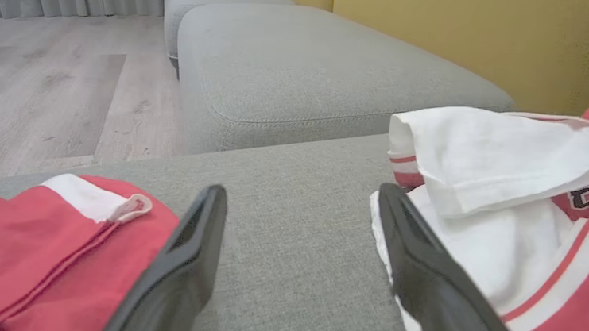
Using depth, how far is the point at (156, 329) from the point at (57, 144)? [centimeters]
128.9 cm
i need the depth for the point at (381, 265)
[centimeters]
21.9 cm
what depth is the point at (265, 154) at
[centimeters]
36.2 cm
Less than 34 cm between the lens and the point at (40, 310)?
yes
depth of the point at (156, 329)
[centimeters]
6.7 cm
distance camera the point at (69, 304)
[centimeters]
15.0 cm
